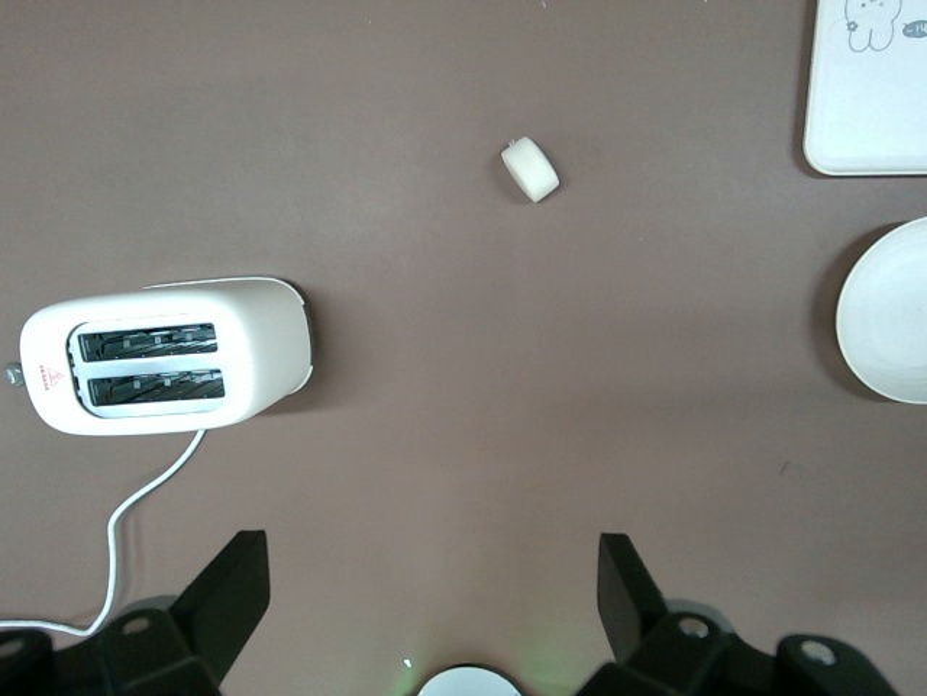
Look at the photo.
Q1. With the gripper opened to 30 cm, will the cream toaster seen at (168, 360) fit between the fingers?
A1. yes

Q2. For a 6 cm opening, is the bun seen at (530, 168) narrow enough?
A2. yes

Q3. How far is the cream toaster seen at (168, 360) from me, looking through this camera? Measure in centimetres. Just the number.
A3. 52.8

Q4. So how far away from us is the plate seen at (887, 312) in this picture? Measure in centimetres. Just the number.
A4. 60.3

